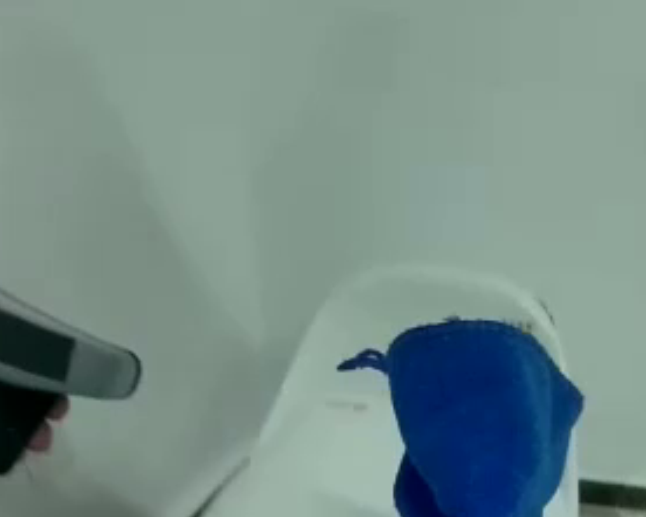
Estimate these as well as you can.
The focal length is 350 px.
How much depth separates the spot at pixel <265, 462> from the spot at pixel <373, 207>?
16.5 inches behind.

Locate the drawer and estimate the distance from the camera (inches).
I don't see the drawer anywhere in the frame.

